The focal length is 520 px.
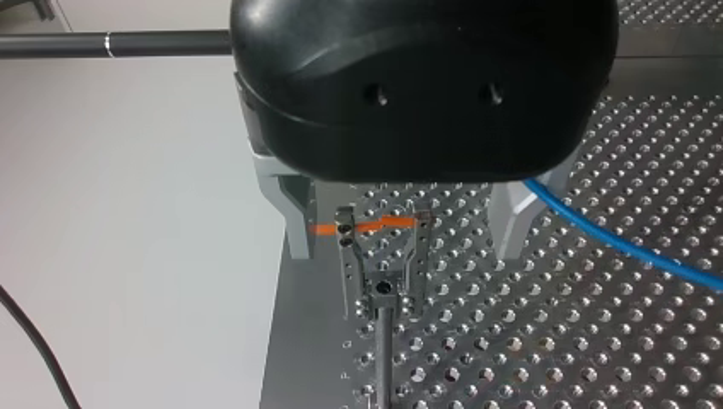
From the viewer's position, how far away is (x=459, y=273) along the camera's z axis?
357 mm

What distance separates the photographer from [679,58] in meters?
0.522

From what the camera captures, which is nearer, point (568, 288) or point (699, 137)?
point (568, 288)

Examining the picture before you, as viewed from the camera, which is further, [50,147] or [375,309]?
[50,147]

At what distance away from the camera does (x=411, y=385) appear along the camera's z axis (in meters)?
0.305

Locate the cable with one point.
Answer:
[614,244]

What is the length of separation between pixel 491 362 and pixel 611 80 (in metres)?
0.329

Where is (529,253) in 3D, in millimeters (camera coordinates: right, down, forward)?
(114, 23, 366)

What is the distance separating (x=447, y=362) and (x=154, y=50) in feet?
1.747

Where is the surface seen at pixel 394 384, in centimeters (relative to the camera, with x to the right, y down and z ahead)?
(1.6, 9.7, 30.6)

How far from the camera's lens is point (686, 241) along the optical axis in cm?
37.0

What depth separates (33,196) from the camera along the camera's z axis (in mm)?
1345

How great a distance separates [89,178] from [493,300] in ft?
4.352

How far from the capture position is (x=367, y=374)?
1.019ft

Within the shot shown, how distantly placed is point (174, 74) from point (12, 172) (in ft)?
1.856

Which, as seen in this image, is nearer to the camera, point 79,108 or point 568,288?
point 568,288

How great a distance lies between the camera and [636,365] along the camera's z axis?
1.014ft

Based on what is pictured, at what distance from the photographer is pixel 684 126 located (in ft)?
1.484
